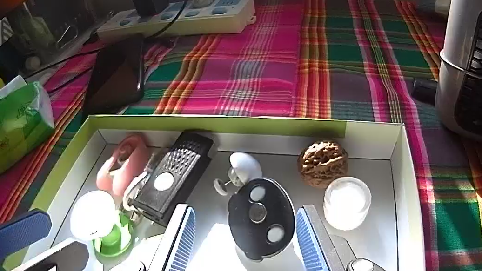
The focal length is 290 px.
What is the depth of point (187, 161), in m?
0.183
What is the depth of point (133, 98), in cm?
27.8
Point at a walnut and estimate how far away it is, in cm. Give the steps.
Location: (323, 161)
Edges: (301, 176), (344, 149)
Size in the image = √((344 - 301)² + (176 - 149)²) = 51 px
Actual size ≈ 3.1 cm
Distance = focal length × actual size / size in the image = 290 × 3.1 / 51 = 17.6 cm
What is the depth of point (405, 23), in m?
0.316
